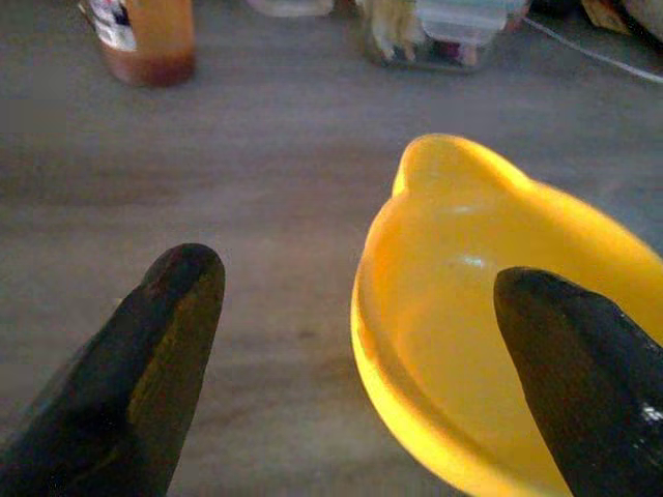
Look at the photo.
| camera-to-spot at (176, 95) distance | 0.24 metres |
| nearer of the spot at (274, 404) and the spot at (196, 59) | the spot at (274, 404) |
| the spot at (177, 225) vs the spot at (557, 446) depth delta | 0.11 metres |
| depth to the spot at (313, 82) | 0.27 metres |
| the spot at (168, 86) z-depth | 0.24 metres |
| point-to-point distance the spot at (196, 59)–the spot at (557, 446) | 0.27 metres |
